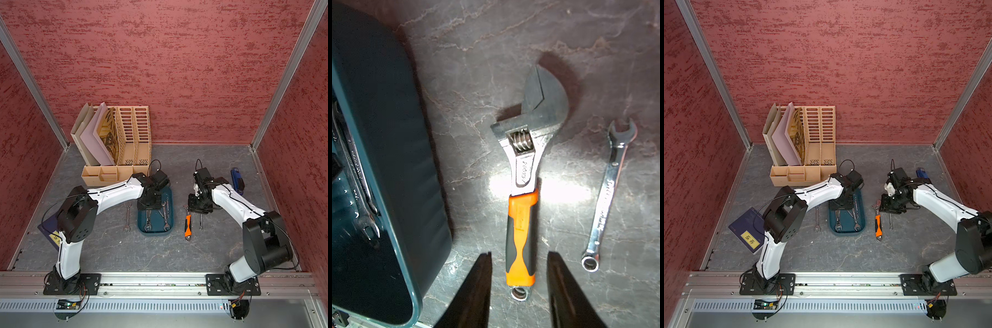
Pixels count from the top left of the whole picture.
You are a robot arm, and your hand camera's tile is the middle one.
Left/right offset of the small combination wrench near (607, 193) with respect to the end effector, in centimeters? right 6.6 centimeters
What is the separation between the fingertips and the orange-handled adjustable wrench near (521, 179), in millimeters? around 61 millimeters
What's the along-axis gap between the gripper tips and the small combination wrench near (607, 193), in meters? around 0.050 meters
